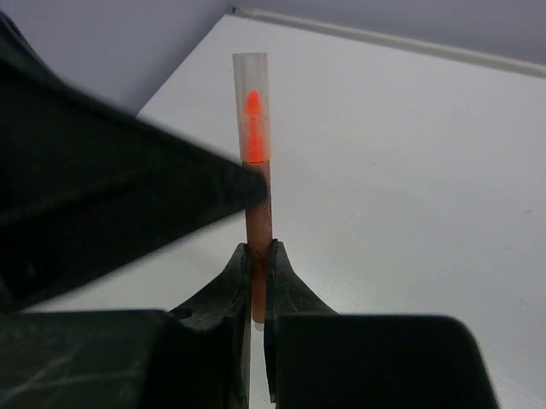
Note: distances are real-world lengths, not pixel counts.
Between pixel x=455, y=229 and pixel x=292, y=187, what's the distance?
0.211 m.

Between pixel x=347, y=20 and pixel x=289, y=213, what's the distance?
0.357 m.

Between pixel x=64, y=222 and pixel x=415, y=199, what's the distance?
0.397 m.

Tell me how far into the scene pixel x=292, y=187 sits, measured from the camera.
0.476 m.

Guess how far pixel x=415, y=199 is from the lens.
0.415 m.

